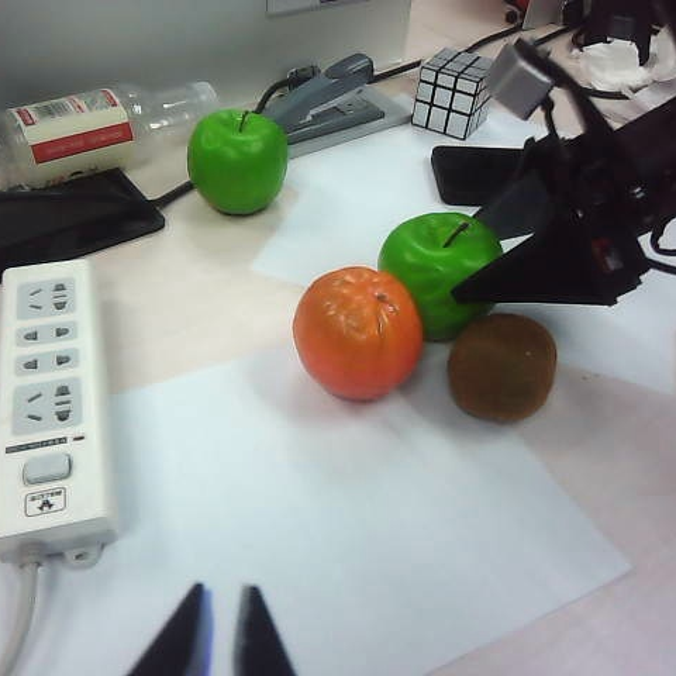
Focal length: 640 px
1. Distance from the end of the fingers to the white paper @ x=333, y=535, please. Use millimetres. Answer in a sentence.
I estimate 248 millimetres.
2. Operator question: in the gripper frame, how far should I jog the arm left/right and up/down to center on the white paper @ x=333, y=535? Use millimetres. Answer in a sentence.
You'd move 31 millimetres right and 171 millimetres down.
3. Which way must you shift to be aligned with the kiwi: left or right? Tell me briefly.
Right, no doubt.
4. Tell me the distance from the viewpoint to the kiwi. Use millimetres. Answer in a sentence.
It's roughly 359 millimetres from the lens.
